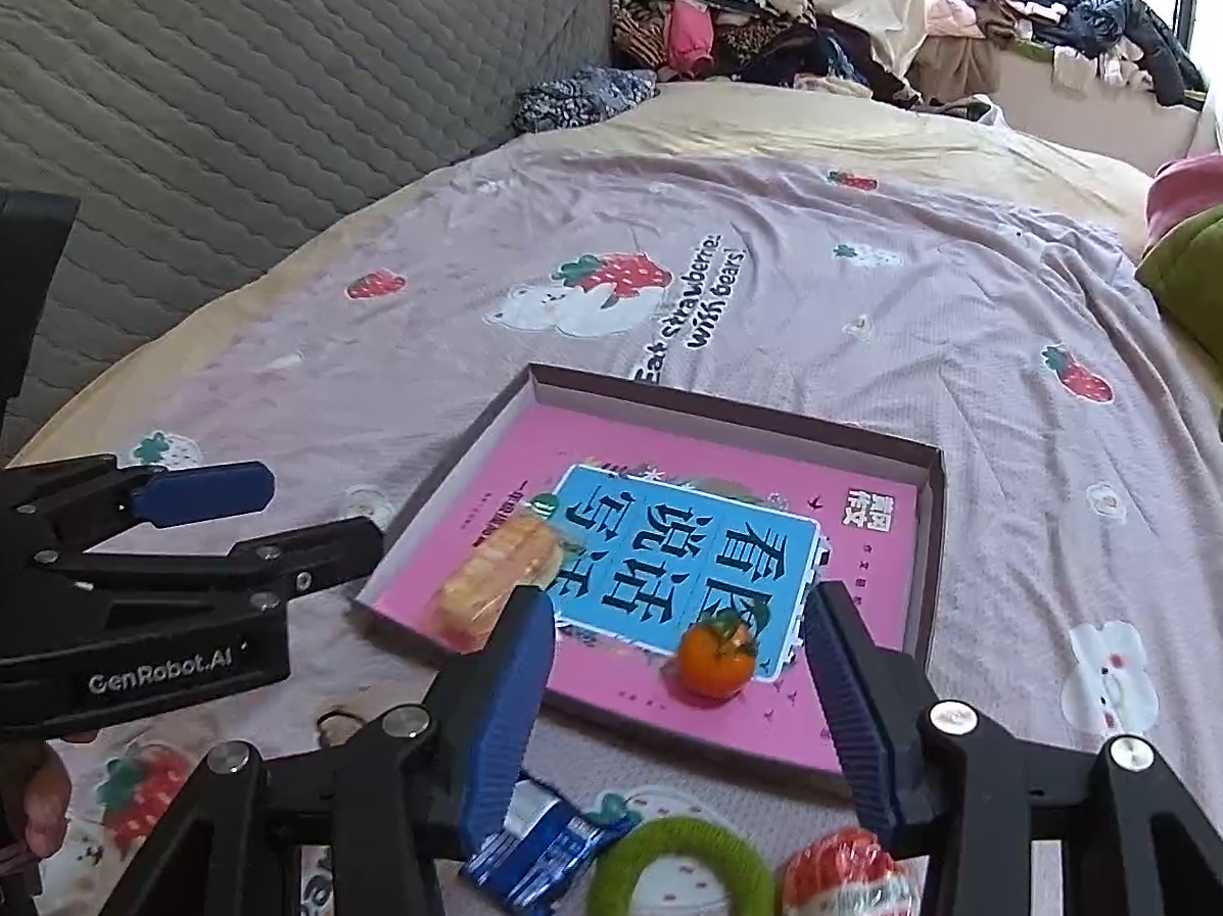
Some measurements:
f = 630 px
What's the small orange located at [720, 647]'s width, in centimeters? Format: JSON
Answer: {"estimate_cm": 3.8}
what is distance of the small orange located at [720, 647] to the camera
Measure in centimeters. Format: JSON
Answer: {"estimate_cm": 28.6}
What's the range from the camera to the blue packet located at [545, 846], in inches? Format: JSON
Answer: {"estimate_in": 8.3}
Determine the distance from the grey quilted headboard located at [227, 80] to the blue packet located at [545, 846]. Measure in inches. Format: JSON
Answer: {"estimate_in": 37.3}
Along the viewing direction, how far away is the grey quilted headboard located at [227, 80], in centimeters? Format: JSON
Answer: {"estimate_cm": 58.3}
